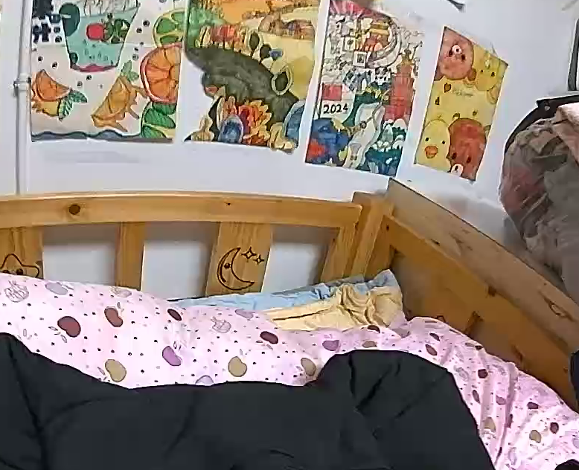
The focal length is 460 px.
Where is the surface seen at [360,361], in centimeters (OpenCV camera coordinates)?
(6.8, 11.3, 41.1)

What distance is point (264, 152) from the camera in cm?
91.9

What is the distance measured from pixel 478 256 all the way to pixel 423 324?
0.836ft

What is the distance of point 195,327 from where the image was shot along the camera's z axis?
416 mm

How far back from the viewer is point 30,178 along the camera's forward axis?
2.367 feet

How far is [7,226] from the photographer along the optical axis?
67.2 centimetres

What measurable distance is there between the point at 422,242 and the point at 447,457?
611 mm

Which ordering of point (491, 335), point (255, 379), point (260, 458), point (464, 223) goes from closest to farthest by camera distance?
1. point (260, 458)
2. point (255, 379)
3. point (491, 335)
4. point (464, 223)

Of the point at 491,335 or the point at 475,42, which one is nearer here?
the point at 491,335

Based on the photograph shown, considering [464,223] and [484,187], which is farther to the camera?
[484,187]

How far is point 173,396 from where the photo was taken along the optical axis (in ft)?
0.92

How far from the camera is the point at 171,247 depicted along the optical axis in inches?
34.46

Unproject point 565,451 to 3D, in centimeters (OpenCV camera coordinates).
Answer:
(32.8, 20.5, 41.1)

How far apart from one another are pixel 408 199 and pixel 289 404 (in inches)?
28.94

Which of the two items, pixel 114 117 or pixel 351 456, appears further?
pixel 114 117

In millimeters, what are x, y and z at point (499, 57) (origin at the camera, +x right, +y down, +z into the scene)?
(584, -510, 1093)

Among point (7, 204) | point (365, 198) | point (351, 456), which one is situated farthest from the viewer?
point (365, 198)

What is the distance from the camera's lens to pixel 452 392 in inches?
16.25

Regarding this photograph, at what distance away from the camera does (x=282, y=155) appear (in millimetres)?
941

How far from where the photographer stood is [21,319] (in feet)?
1.02

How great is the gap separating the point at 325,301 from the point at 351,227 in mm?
195

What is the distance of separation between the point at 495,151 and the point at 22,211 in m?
1.18

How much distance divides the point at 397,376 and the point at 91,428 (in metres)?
0.28
